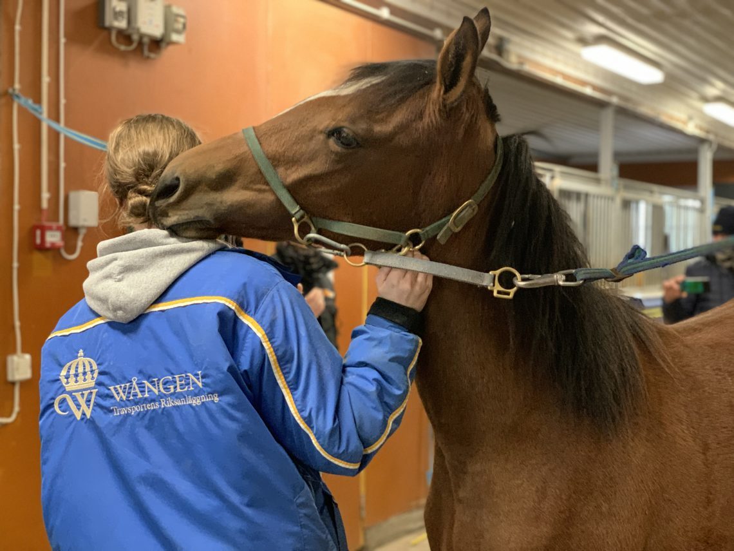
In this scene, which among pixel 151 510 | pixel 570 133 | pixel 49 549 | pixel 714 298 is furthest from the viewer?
pixel 570 133

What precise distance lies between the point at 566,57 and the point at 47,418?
4883 millimetres

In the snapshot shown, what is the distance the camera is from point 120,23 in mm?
2479

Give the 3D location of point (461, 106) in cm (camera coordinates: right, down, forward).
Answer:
(16, -29, 116)

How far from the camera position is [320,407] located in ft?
3.23

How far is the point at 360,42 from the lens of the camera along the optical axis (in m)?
3.48

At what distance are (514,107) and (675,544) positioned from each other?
253 inches

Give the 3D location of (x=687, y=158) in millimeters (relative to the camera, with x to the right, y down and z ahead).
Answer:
(5283, -1929, 11273)

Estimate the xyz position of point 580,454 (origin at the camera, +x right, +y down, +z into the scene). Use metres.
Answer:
(0.37, 0.31, 1.19)

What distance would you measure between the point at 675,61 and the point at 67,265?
16.4ft

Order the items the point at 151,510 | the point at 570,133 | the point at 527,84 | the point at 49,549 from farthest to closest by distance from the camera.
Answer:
the point at 570,133 > the point at 527,84 > the point at 49,549 > the point at 151,510

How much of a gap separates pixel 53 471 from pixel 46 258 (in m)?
1.46

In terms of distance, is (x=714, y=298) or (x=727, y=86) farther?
(x=727, y=86)

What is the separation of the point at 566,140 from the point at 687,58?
446 centimetres

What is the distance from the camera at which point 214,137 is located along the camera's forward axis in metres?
2.87

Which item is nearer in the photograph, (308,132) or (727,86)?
(308,132)

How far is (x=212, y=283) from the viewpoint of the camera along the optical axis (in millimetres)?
1011

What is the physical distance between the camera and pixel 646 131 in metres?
8.66

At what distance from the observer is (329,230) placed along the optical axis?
45.5 inches

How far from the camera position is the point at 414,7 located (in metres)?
3.70

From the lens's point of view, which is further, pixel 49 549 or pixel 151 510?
pixel 49 549

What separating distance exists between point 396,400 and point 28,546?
6.32ft

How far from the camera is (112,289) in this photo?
1034 millimetres
